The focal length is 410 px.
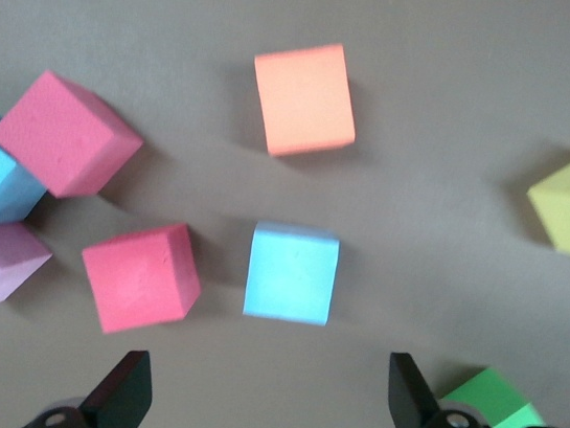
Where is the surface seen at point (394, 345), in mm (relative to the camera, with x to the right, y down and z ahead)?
(97, 117, 354)

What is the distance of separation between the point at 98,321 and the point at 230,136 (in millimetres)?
195

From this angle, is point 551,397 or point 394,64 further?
point 551,397

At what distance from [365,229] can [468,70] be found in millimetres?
155

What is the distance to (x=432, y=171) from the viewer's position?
1.107ft

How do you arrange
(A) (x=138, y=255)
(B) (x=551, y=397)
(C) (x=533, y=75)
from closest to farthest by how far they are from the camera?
(A) (x=138, y=255) < (C) (x=533, y=75) < (B) (x=551, y=397)

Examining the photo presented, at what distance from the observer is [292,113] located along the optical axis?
0.271 metres

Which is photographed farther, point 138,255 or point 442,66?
point 442,66

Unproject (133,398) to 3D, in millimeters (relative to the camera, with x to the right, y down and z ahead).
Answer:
(-51, 62, 136)

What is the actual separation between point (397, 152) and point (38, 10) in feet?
1.007

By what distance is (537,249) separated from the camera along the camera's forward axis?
1.133 ft

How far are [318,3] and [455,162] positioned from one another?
17.1 cm

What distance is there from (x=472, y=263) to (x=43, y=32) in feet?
1.311

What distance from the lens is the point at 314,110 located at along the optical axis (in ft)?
0.888

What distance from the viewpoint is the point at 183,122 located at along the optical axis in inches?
13.08

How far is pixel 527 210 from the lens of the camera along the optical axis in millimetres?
342

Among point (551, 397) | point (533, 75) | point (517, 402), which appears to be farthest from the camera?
point (551, 397)

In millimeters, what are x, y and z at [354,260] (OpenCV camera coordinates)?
(59, 39, 345)

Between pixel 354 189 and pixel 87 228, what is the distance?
0.225 metres

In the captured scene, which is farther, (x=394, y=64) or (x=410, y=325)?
(x=410, y=325)

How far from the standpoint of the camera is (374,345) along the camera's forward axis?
35.4 centimetres

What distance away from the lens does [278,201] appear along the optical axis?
0.340m

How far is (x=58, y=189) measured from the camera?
0.911 feet
